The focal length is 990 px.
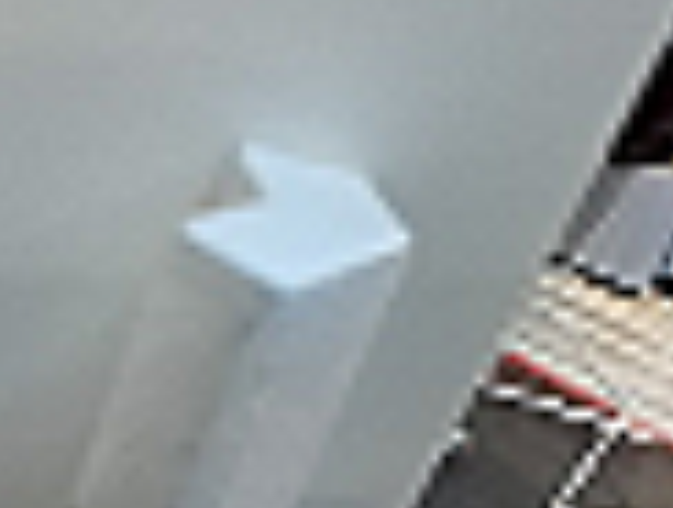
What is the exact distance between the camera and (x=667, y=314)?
3.842m

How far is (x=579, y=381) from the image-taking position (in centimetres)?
297.9

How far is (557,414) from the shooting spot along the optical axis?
276.3cm

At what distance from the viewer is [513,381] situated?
277.6 cm

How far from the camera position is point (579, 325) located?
3.381 meters

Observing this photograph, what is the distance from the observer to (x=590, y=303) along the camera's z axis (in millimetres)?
3596
